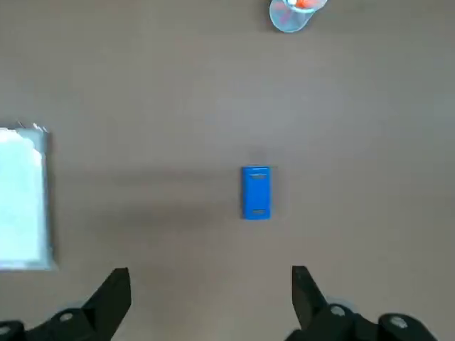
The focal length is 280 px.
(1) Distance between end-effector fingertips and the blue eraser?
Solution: 408 mm
